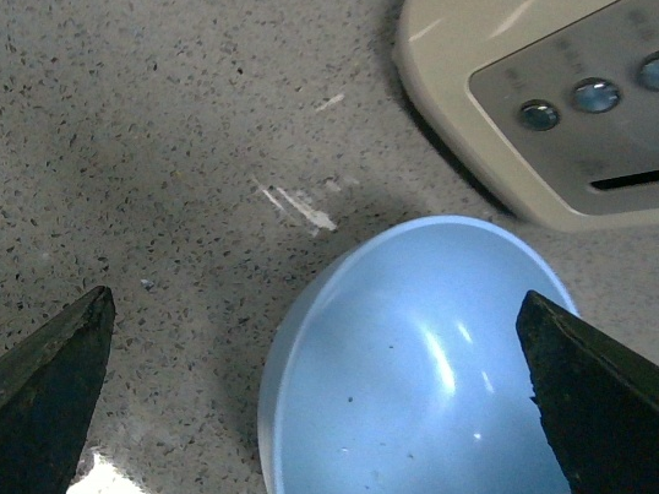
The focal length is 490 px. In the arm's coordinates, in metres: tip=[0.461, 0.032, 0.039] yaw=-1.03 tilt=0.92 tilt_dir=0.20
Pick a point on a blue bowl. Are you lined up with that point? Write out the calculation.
Blue bowl: at (396, 394)
Spot straight below the gripper: (193, 336)
Gap right in the image ≈ 0.091 m
Gap up in the image ≈ -0.018 m
Image right, in the arm's axes = (cos(yaw), sin(yaw)) = (cos(-1.03), sin(-1.03)) = (0.515, -0.857)
Image up, in the arm's axes = (-sin(yaw), cos(yaw)) = (0.857, 0.515)
Move = gap right × image right + gap up × image up = 0.091 × (0.515, -0.857) + (-0.018) × (0.857, 0.515) = (0.031, -0.087) m
Goal = tip + move = (0.461, 0.032) + (0.031, -0.087) = (0.492, -0.055) m
Distance to move = √(0.031² + (-0.087)²) = 0.092 m
Lined up (within 0.02 m)? 0.092 ≥ 0.02, so no
